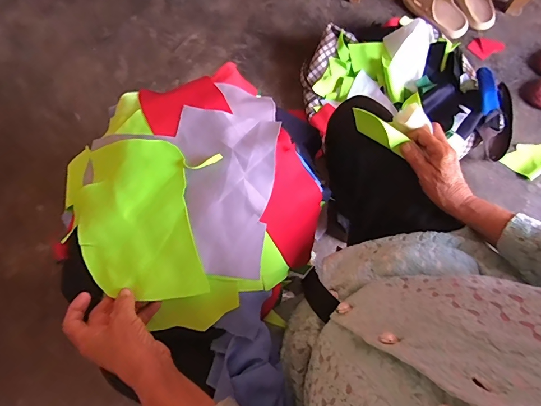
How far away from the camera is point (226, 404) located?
393mm

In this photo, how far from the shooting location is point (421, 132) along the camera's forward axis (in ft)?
1.569

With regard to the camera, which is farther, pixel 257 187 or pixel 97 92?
pixel 97 92

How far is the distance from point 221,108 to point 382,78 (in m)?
0.568

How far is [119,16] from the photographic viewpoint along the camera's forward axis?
1.143 metres

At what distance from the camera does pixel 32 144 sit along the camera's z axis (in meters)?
1.056

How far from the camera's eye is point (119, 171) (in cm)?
46.4

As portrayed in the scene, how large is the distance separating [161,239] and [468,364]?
1.143 feet

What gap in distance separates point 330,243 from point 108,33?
3.066 ft

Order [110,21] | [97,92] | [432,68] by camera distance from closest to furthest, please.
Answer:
1. [432,68]
2. [97,92]
3. [110,21]

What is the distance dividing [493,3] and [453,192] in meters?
0.851

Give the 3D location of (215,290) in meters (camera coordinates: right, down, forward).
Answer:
(-0.067, 0.107, 0.445)

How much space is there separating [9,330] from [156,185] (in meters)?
0.775

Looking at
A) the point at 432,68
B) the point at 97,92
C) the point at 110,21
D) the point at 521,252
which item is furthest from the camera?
the point at 110,21

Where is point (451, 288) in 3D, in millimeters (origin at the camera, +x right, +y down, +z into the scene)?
(158, 75, 308)

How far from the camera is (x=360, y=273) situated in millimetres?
450

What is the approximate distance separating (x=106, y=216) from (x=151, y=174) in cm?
7.5

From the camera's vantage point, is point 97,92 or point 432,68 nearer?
point 432,68

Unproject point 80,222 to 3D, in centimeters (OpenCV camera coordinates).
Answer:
(-23.5, 2.5, 45.8)

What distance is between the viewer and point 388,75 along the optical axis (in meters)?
0.887

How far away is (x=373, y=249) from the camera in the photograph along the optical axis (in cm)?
46.7

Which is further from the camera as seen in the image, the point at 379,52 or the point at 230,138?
the point at 379,52

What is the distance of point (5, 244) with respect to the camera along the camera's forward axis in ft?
3.183
